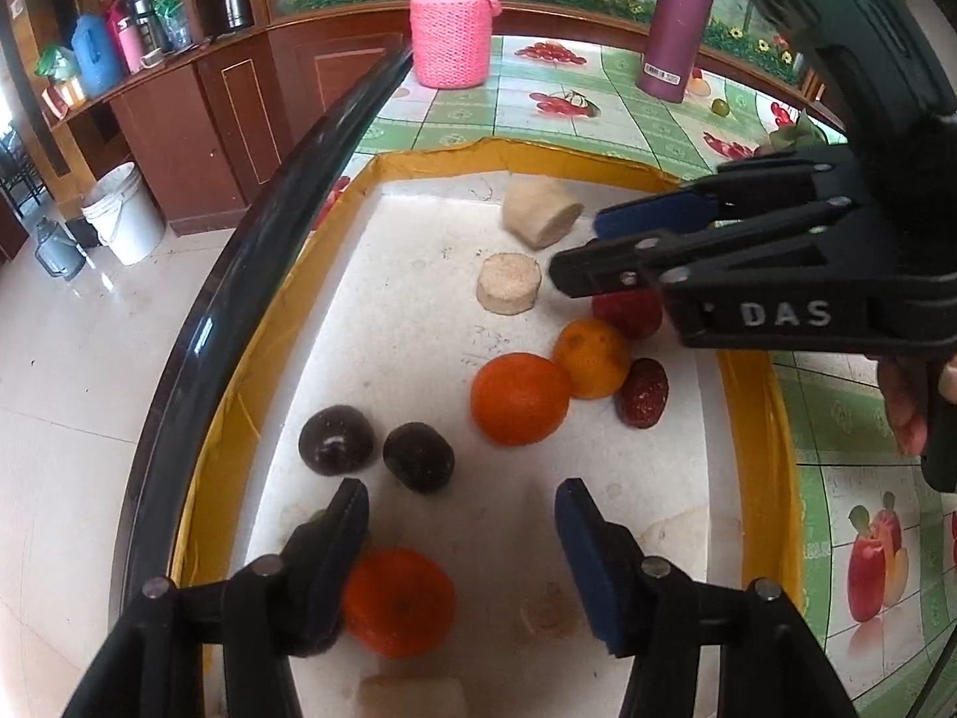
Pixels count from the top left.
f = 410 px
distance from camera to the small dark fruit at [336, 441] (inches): 5.3
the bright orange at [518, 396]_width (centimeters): 3.6
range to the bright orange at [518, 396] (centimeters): 13.4
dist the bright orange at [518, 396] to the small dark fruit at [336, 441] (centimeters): 6.4
